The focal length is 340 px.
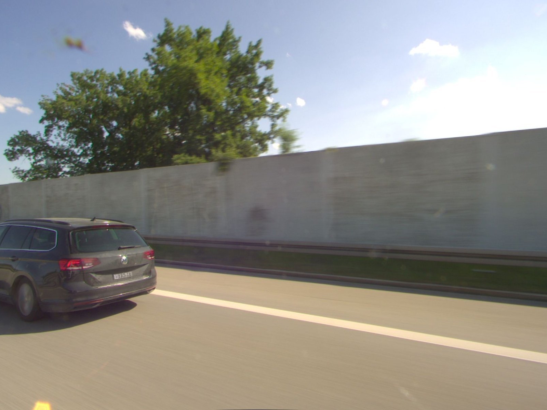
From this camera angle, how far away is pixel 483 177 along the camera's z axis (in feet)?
27.8

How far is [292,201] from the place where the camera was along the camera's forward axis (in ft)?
35.4

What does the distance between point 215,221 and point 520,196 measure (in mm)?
8914

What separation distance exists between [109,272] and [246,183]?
26.4 feet

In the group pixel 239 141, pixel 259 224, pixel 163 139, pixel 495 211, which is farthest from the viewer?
pixel 163 139

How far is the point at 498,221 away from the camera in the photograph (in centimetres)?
835

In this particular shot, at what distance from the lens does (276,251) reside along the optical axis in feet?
29.3

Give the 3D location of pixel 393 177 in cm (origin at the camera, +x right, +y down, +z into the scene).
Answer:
(326, -71, 937)

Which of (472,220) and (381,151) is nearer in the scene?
(472,220)

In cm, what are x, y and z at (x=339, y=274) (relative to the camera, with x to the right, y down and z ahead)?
(151, 153, 779)

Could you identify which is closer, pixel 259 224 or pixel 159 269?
pixel 159 269

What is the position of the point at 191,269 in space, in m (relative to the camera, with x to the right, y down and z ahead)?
(-1.01, 0.77, 4.11)

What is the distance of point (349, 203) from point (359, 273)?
2.77m

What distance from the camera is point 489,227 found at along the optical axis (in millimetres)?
8425

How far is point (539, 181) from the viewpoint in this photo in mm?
8012

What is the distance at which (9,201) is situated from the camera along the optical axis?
19.9 meters

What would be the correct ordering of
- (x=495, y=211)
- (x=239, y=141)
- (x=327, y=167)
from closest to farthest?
(x=495, y=211) < (x=327, y=167) < (x=239, y=141)

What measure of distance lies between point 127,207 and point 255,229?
21.8ft

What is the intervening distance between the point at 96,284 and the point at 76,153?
50262mm

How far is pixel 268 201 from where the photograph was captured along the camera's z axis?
1122 centimetres

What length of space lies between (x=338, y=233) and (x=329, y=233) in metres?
0.27

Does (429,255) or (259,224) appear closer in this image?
(429,255)

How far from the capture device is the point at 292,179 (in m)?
10.8
